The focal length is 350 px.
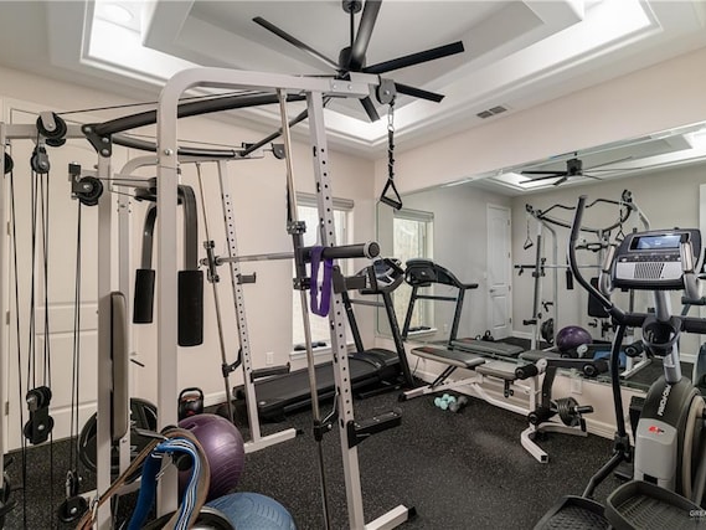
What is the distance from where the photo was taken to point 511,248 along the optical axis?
15.3ft

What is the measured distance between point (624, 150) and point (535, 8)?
1.43m

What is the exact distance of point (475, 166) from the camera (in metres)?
3.53

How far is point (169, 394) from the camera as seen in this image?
122 centimetres

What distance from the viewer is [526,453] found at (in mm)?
2462

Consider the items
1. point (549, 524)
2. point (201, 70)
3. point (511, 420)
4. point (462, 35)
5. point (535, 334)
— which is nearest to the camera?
point (201, 70)

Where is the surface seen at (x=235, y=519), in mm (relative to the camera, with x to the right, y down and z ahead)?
(-466, 1012, 1419)

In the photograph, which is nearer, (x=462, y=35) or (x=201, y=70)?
(x=201, y=70)

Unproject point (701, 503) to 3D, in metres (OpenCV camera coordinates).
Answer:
(1.90, 1.30, 1.86)

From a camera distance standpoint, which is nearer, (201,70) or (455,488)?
(201,70)

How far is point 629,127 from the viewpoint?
2529 millimetres

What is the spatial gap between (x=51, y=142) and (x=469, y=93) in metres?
2.97

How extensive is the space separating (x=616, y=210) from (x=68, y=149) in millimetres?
4882

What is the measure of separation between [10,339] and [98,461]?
1.69m

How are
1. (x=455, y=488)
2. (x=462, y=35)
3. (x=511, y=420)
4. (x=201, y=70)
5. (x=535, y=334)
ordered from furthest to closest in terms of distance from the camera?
(x=535, y=334) > (x=511, y=420) > (x=462, y=35) > (x=455, y=488) > (x=201, y=70)

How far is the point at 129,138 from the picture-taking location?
197 centimetres

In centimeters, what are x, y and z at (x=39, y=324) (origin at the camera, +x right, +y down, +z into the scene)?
(-232, 44, 269)

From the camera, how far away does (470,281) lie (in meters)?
4.77

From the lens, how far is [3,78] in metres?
2.53

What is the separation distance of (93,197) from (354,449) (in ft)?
5.04

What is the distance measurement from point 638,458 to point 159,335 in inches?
86.9

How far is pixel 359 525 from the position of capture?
1579 millimetres

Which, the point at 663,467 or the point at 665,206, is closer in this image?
the point at 663,467
